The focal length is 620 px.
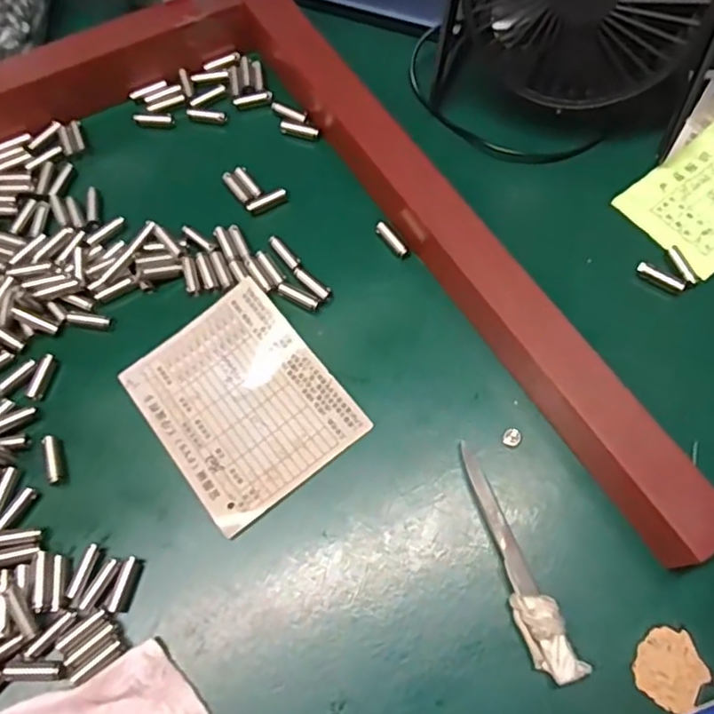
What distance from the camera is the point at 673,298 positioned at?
332mm

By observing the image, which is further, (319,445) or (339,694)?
(319,445)

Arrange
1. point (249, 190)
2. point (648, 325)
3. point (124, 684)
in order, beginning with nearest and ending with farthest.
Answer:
1. point (124, 684)
2. point (648, 325)
3. point (249, 190)

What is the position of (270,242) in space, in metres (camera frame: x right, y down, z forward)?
(-0.050, -0.065, 0.357)

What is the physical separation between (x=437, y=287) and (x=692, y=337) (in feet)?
0.440

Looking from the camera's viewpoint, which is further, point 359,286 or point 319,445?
point 359,286

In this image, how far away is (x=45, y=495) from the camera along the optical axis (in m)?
0.308

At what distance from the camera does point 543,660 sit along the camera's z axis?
0.261m

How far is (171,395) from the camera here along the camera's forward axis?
0.328 m

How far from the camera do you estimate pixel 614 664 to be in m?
0.268

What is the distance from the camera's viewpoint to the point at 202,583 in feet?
0.952

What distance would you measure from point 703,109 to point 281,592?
0.368 metres

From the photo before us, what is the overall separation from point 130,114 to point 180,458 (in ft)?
0.781

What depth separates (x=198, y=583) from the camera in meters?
0.290

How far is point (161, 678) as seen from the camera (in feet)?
0.885

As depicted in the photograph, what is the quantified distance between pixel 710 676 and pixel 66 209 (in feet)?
1.344

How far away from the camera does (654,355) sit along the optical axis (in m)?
0.324

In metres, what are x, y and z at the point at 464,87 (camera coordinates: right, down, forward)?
(0.069, -0.171, 0.396)

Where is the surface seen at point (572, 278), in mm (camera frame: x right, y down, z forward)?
(119, -44, 346)

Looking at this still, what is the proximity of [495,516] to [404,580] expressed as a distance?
51 mm

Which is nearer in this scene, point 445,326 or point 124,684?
point 124,684

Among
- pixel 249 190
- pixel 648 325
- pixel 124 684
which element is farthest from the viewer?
pixel 249 190

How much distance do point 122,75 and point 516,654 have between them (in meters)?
0.401
